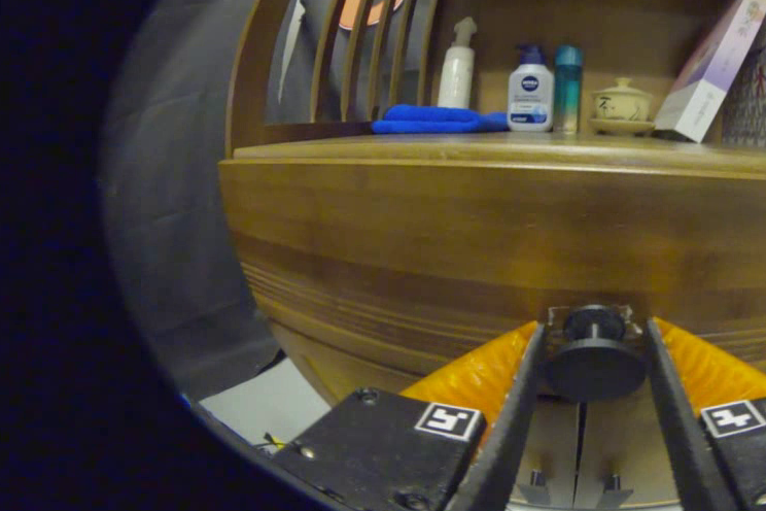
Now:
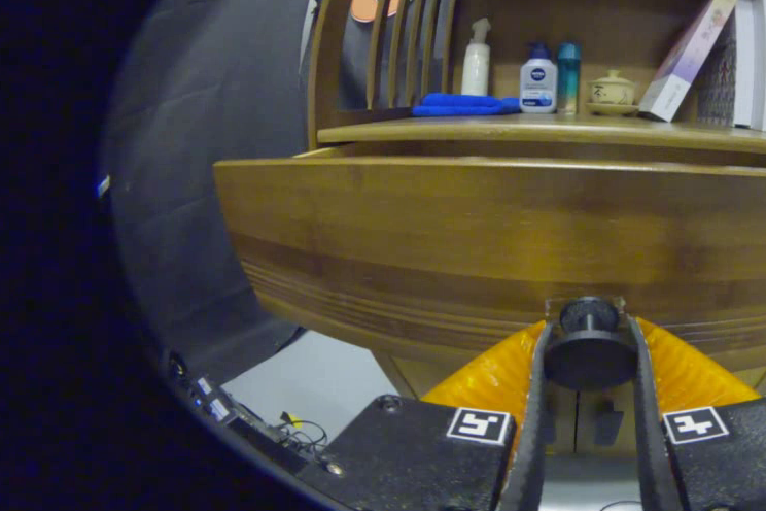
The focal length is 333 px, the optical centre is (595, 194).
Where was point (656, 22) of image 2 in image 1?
[672, 24]
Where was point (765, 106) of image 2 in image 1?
out of view
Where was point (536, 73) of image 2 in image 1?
[528, 82]
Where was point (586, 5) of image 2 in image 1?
[589, 3]
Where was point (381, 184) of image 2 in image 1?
moved
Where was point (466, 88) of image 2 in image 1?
[443, 99]
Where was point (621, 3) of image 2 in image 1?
[631, 1]
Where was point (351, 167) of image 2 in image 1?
moved
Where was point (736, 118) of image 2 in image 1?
out of view
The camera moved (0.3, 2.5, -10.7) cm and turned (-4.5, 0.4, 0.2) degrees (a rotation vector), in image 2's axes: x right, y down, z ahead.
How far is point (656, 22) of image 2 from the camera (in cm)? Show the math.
Match in image 1: (672, 24)
Lens distortion: too large to triangulate
Depth by eye ≈ 51.7 cm
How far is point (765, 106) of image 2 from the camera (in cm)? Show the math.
Match in image 1: out of view, so can't triangulate
Depth by eye ≈ 38.4 cm
